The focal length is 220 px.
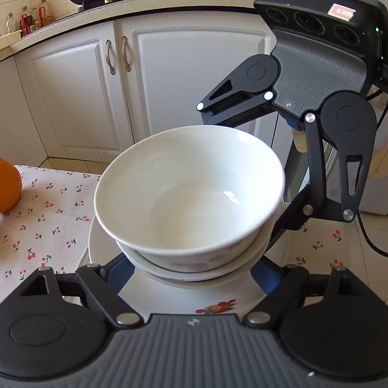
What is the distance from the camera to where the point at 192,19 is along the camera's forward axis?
534 millimetres

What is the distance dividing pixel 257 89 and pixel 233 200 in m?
0.095

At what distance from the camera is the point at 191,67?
26.04 inches

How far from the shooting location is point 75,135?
97.3cm

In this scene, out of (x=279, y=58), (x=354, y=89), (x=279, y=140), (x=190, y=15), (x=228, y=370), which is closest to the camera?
(x=228, y=370)

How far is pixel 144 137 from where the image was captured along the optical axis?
91.1 centimetres

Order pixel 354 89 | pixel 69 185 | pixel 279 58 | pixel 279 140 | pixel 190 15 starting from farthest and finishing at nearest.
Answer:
pixel 279 140
pixel 190 15
pixel 69 185
pixel 279 58
pixel 354 89

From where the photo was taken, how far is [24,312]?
4.8 centimetres

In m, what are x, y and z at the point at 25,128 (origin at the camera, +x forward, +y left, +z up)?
(0.895, 0.894, 0.353)

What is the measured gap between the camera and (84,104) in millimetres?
831

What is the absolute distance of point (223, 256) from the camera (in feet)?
0.313

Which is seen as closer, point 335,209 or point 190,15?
point 335,209

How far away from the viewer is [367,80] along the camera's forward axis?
102 mm

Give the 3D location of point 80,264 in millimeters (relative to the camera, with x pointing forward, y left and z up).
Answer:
(207, 122, -75)

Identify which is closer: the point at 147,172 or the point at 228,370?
the point at 228,370

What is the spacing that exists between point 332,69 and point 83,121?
3.357 ft

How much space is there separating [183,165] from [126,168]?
0.136 feet

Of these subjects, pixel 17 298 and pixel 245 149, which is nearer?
pixel 17 298

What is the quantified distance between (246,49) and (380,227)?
3.573ft

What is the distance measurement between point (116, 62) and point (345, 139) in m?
0.807

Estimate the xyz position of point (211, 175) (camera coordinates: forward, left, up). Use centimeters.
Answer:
(15.6, -1.3, 1.3)

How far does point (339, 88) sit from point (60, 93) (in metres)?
1.057

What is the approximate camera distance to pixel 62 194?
0.288 m
